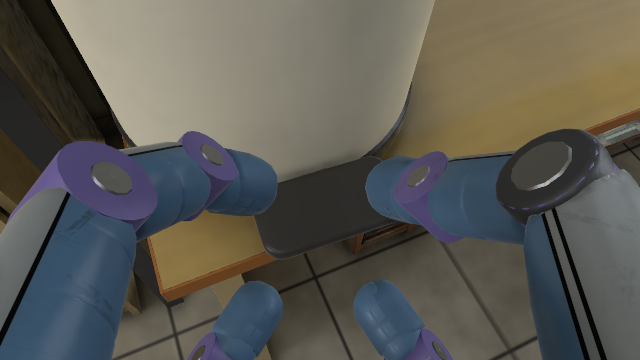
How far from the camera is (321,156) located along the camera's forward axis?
11.12 inches

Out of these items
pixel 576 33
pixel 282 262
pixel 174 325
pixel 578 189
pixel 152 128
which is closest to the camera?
pixel 578 189

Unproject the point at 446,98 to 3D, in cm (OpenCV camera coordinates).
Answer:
(11.2, -7.2, 38.4)

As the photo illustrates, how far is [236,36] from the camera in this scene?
0.619 feet

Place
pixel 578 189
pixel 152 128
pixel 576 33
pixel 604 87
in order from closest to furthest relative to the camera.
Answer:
pixel 578 189 → pixel 152 128 → pixel 604 87 → pixel 576 33

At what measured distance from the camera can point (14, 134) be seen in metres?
0.47

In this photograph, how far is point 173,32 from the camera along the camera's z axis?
0.619 ft

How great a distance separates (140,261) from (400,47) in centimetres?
70.6

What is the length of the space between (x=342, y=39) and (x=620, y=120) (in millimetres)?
311

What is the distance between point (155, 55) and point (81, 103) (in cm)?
110.2

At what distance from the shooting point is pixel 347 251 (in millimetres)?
1110

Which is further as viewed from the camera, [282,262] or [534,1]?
[282,262]

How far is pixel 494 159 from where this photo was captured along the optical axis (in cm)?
10.4

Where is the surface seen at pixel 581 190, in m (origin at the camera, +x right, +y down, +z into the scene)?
(0.048, 0.002, 0.079)

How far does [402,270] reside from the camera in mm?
1087

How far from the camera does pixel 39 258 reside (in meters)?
0.07

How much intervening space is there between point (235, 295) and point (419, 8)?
17.3 cm

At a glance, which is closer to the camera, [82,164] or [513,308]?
[82,164]

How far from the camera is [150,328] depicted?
99.6 cm

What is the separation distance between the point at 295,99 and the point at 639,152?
1.46 metres

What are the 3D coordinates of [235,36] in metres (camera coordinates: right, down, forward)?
(-0.037, -0.062, 0.189)

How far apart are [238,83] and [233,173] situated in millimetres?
94
